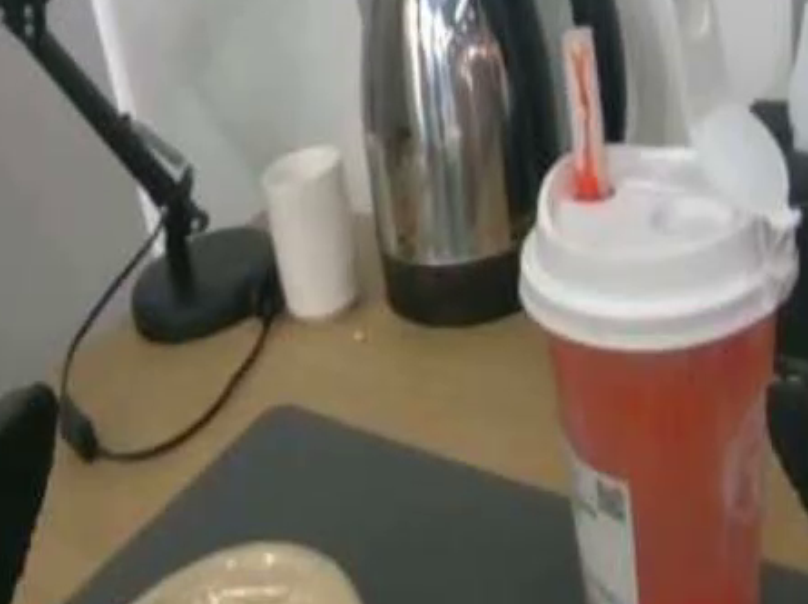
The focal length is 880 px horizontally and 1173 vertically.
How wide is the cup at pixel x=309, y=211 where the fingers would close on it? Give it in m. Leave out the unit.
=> 0.067
